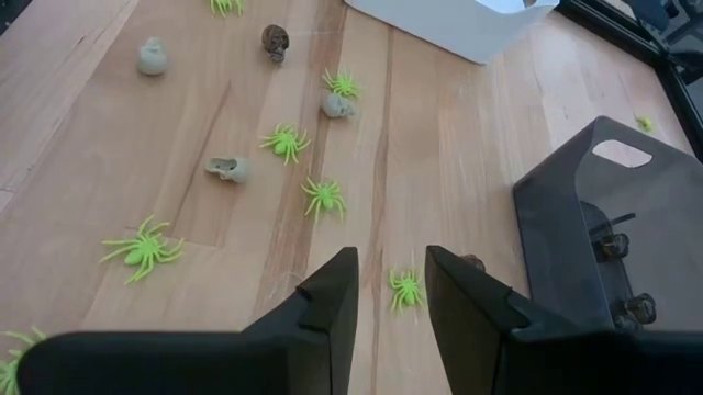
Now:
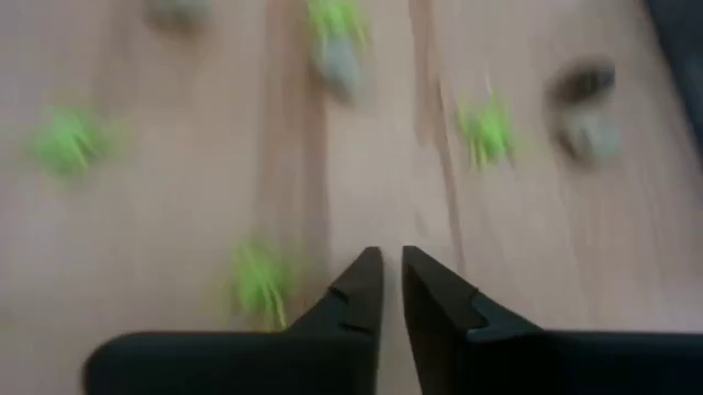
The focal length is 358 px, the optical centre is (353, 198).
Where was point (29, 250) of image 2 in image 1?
[99, 322]
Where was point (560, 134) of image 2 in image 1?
hidden
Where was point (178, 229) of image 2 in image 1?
[198, 324]
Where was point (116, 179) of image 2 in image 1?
[166, 282]
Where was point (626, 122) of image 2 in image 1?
hidden
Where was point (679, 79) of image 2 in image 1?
[527, 273]
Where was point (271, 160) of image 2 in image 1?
[267, 286]
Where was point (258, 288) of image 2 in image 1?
hidden
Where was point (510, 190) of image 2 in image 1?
[413, 331]
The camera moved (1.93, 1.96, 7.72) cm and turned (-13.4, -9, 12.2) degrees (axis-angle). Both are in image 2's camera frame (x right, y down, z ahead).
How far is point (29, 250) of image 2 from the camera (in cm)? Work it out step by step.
Same point in image 1: (99, 322)
Lens distortion: small
Without the rotation = (99, 322) rotated by (13.4, 9, -12.2) degrees = (206, 265)
Parallax in x = 206 − 29 = 177 px
Pixels from centre = 206 − 353 = -147 px
Depth = (focal length × move right − pixels from centre × move ahead) ÷ parallax = (358 × 1.93 − (-147) × 7.72) ÷ 177 = (690.94 − (-1134.84)) ÷ 177 = 1825.78 ÷ 177 = 10.3 cm
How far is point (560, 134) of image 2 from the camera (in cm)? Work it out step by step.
Same point in image 1: hidden, so can't triangulate
Depth ≈ 15.0 cm
